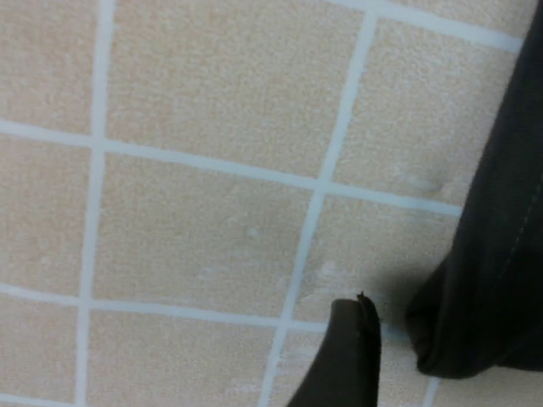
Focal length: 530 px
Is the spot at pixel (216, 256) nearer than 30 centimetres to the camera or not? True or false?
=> True
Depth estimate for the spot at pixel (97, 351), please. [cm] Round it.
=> It's roughly 14 centimetres from the lens.
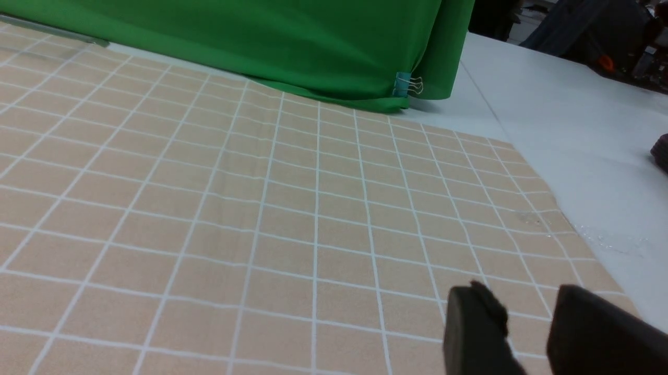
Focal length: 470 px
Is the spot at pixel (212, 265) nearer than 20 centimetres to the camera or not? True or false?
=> False
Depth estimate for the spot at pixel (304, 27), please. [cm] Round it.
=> It's roughly 61 centimetres from the lens.
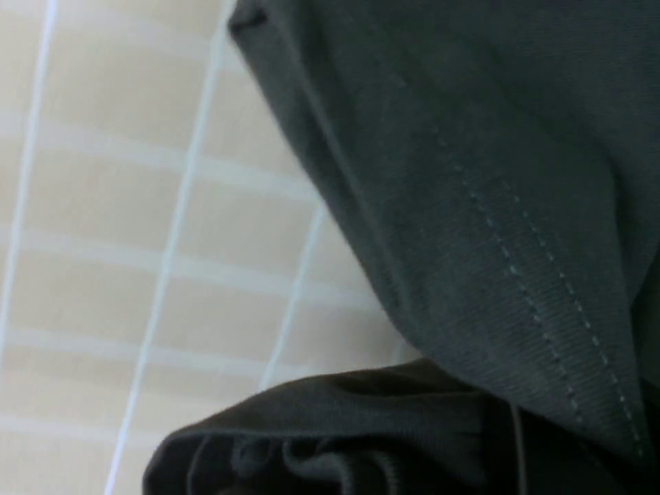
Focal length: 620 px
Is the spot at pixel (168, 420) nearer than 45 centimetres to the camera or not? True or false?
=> True
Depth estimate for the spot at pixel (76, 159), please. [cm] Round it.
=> It's roughly 19 centimetres from the lens.
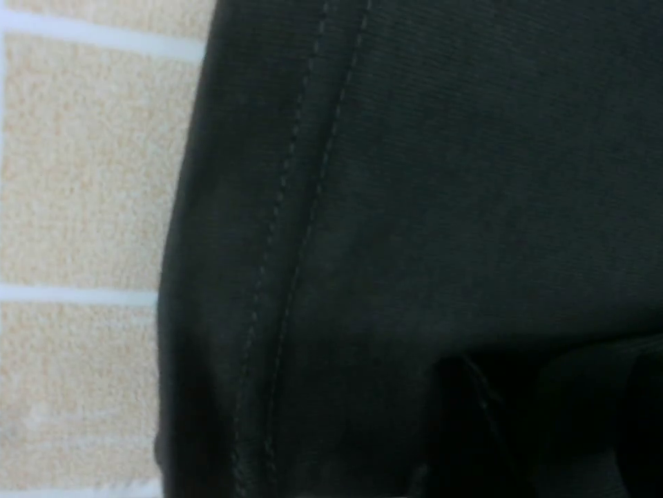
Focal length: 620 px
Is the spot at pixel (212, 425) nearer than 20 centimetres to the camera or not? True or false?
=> True
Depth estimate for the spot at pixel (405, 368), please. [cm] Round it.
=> It's roughly 12 centimetres from the lens.
